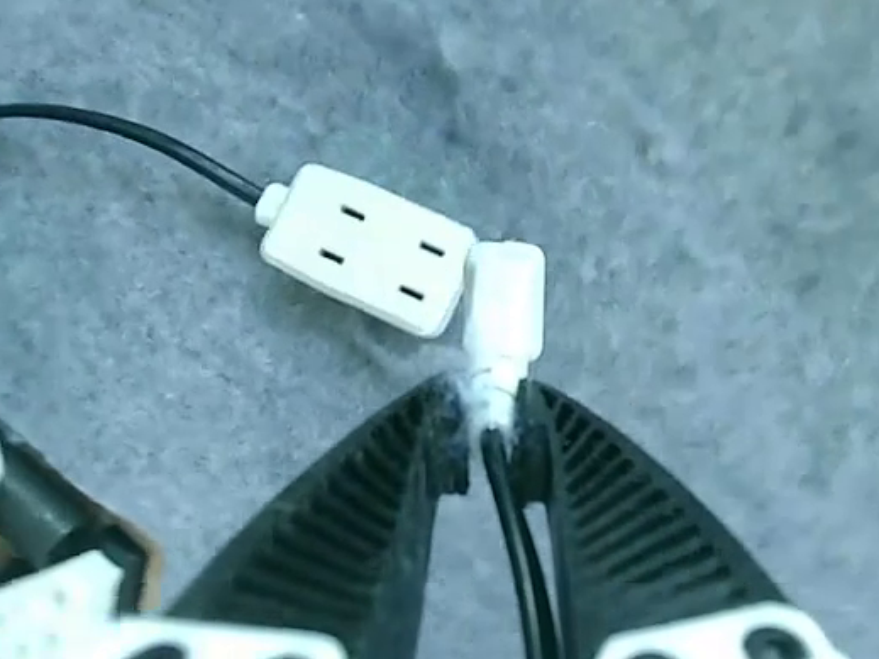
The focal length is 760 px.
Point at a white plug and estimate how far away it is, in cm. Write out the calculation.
Pixel: (505, 273)
Opposite edges: (499, 427), (507, 242)
Apparent span = sqrt((507 - 499)**2 + (427 - 242)**2) = 185 px
Physical span ~ 3.1 cm
Depth = focal length * physical span / apparent span = 760 * 3.1 / 185 = 12.7 cm
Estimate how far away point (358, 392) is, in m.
0.21
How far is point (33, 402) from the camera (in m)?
0.21
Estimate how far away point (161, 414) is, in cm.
20.7
